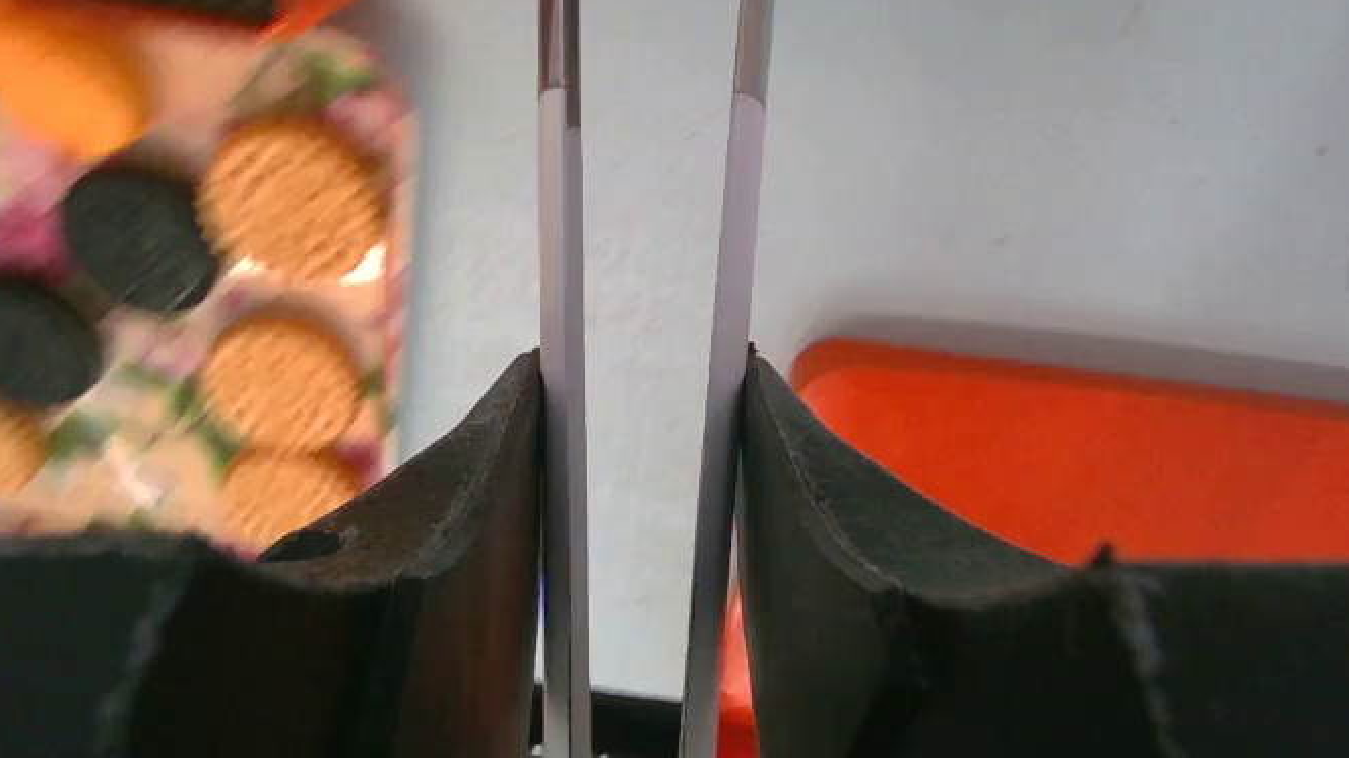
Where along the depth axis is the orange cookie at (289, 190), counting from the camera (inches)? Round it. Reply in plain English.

From where the picture was taken, the orange cookie at (289, 190) is about 9 inches away.

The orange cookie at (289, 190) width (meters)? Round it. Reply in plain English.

From the image, the width of the orange cookie at (289, 190) is estimated at 0.05 meters.

